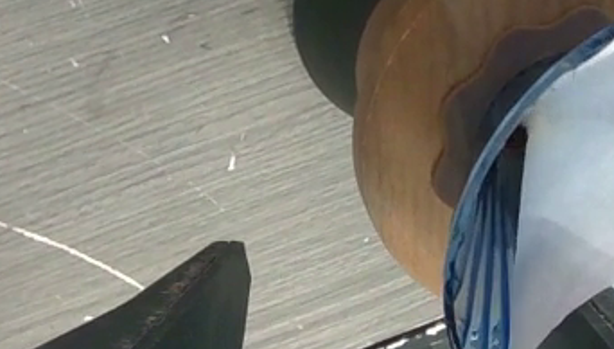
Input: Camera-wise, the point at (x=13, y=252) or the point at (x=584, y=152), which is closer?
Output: The point at (x=584, y=152).
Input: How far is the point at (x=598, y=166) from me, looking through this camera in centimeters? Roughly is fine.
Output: 12 centimeters.
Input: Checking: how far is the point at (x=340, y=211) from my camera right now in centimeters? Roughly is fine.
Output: 35 centimeters.
